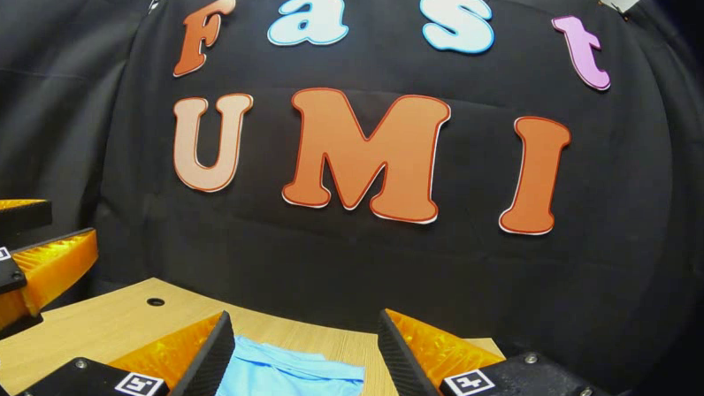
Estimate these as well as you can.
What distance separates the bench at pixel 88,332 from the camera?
About 32.2 centimetres from the camera.
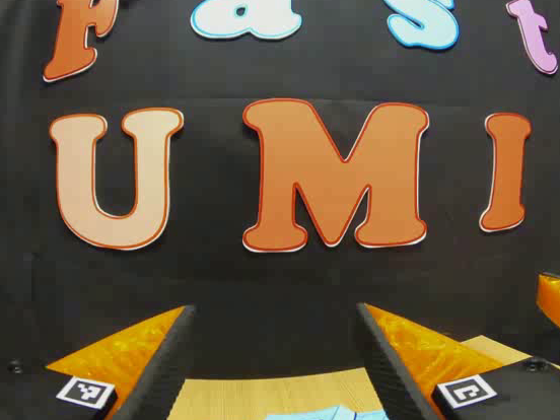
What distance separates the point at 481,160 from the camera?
About 63.5 centimetres from the camera.
